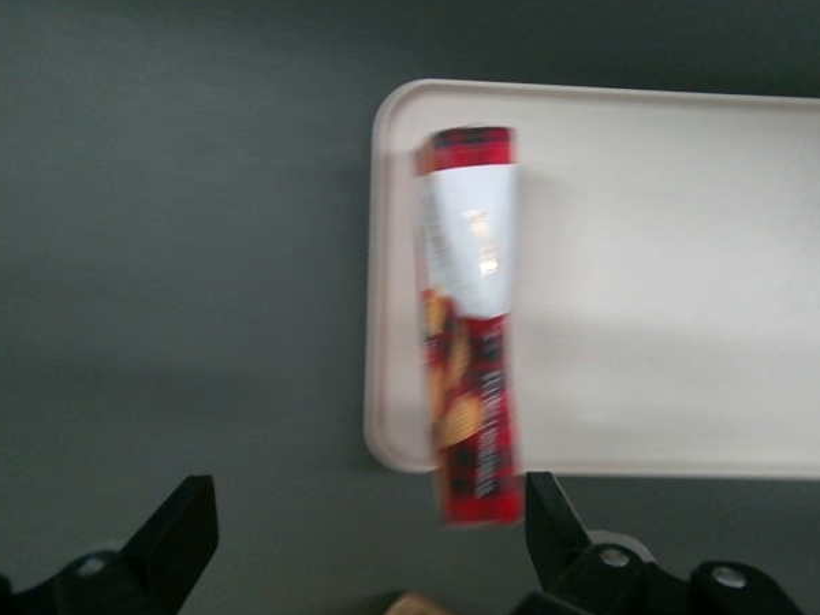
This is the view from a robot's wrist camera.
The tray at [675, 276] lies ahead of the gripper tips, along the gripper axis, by 21.1 cm.
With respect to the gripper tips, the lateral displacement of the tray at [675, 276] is 20.1 cm right.
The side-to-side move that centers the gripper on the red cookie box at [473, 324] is 4.6 cm right.
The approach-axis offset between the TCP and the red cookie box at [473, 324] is 10.1 cm.
